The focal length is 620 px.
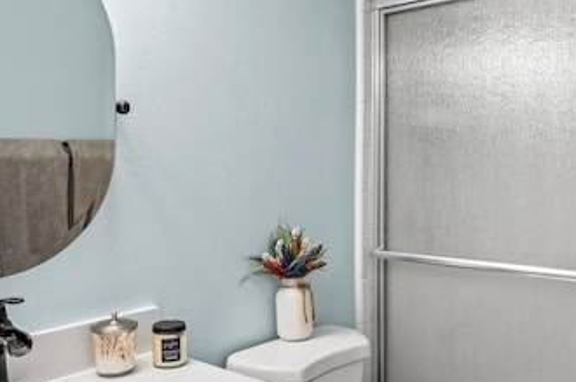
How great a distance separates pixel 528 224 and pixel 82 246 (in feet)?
3.91

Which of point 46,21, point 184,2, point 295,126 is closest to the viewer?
point 46,21

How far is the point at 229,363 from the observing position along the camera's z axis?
1.66 metres

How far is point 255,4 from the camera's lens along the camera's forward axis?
176 centimetres

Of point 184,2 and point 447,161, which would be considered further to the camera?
point 447,161

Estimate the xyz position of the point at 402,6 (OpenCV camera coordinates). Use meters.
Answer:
(0.39, -0.63, 2.05)

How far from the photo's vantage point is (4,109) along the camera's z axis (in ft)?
4.15

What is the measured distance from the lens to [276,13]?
1.83 meters

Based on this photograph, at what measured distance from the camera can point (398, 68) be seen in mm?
2093

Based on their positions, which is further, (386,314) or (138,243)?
(386,314)

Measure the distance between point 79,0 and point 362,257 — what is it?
1.25 m

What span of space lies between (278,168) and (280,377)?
60 cm

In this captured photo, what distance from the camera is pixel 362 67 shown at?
7.00ft

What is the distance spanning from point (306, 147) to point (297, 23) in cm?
39

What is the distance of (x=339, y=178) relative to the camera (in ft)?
6.88

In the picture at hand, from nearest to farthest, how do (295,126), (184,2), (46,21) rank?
(46,21), (184,2), (295,126)

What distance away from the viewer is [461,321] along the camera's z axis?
1945 millimetres

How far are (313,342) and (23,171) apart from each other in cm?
92

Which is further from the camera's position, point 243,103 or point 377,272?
point 377,272

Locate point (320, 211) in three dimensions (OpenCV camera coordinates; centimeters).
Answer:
(11, 7, 202)

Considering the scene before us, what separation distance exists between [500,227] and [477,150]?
242mm

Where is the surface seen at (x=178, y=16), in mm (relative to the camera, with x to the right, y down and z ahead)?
(-271, -439, 1553)

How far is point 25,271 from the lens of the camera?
130 cm
